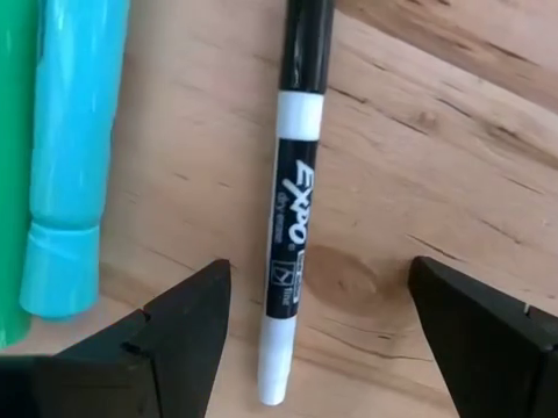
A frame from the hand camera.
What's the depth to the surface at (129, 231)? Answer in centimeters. 9.9
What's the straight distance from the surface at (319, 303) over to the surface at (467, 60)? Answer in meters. 0.069
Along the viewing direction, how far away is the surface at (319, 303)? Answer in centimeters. 10.2
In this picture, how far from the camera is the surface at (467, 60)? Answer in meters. 0.083
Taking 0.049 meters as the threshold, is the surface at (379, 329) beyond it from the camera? Yes
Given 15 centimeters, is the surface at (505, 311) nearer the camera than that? Yes
